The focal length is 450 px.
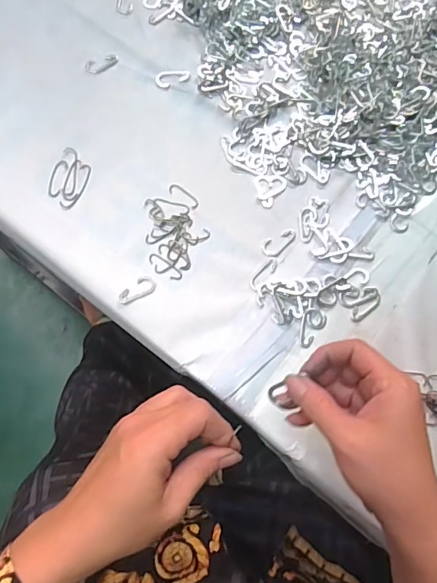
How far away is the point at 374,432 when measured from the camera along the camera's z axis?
26.5 cm

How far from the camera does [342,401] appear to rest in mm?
319

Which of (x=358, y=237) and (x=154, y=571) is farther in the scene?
(x=358, y=237)

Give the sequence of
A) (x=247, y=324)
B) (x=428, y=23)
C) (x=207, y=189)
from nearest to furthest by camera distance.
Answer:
1. (x=247, y=324)
2. (x=207, y=189)
3. (x=428, y=23)

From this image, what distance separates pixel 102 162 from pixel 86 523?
1.101 ft

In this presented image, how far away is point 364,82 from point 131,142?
255 mm

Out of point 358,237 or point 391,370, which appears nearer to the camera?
point 391,370

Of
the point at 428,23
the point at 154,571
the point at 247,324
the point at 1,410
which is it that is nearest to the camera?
the point at 154,571

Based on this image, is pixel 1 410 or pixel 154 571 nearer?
pixel 154 571

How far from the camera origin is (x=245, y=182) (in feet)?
1.499

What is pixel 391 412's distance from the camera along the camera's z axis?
0.880 feet

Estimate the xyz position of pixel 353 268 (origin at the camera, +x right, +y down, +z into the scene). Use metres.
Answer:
(0.130, -0.022, 0.432)

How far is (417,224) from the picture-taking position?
452 mm

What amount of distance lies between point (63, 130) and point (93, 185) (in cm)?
7.2

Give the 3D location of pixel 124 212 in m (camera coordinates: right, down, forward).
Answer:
(-0.093, -0.078, 0.443)

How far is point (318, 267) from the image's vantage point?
0.429 metres

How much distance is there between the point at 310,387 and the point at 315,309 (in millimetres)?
132

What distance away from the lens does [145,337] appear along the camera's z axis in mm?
405

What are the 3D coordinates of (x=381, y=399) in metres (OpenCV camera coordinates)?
(0.099, 0.065, 0.273)

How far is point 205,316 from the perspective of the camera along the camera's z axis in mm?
412

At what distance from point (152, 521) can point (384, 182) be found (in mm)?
378

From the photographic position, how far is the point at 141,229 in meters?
0.437

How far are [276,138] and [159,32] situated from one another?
7.77 inches
